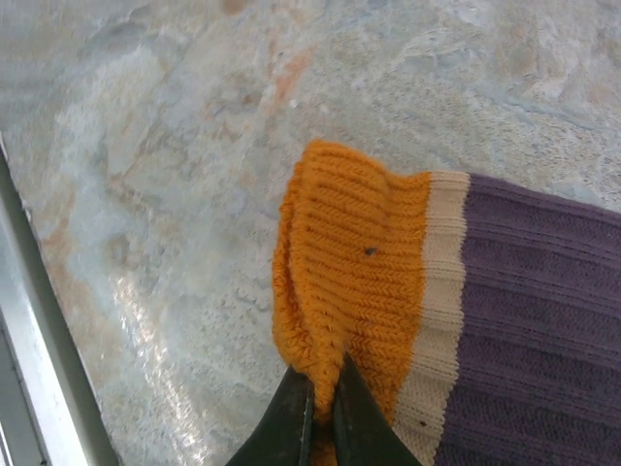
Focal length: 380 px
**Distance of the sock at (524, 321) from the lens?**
9.8 centimeters, roughly.

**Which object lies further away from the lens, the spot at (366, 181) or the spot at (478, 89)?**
The spot at (478, 89) lies farther out.

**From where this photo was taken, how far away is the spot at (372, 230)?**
10.6 centimeters or so.

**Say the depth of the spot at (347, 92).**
I'd say 13.5 centimeters.

